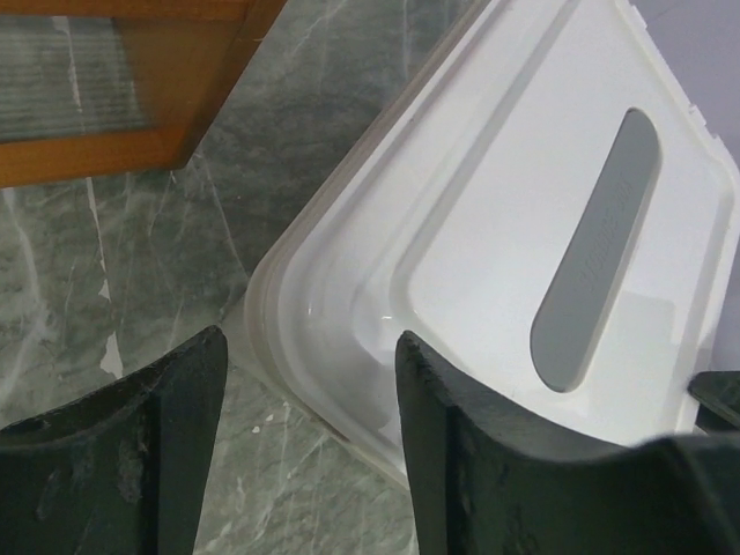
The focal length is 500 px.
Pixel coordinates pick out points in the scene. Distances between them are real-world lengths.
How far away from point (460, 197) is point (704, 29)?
1.962 feet

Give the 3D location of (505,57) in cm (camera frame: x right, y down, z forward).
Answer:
(5.6, -9.2, 21.3)

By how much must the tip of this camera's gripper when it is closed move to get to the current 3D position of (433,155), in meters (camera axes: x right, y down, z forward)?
(0.040, -0.062, 0.032)

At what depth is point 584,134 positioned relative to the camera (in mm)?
240

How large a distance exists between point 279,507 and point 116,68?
0.28m

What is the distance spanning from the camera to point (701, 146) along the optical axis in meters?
0.31

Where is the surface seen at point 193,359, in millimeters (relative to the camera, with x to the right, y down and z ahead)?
(-40, 19, 111)

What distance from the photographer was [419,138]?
17.8 cm

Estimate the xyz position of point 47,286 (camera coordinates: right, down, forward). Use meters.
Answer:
(-0.167, 0.004, 0.246)

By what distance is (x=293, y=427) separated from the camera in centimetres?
30.4

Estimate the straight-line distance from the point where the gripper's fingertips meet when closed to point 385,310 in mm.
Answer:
27

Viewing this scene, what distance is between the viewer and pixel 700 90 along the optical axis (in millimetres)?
612

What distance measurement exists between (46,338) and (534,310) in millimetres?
234

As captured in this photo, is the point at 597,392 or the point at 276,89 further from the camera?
the point at 276,89

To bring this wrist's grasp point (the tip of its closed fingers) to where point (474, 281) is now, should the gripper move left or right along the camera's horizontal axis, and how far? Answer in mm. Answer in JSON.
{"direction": "right", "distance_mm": 56}

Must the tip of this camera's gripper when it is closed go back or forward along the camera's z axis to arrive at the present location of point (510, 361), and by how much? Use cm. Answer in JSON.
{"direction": "forward", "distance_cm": 4.2}

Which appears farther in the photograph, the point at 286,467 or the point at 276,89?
the point at 276,89

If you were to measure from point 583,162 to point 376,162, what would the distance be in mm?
118

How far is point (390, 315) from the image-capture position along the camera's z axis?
0.16 metres

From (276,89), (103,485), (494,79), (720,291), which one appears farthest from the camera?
(276,89)

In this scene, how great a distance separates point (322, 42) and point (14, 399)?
1.003 ft

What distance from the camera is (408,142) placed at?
6.90 inches

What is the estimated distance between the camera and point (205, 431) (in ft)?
0.38

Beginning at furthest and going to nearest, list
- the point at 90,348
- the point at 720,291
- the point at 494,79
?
the point at 720,291
the point at 90,348
the point at 494,79

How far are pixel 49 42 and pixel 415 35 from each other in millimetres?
277

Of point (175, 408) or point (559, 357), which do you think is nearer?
point (175, 408)

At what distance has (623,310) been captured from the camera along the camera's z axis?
0.781 ft
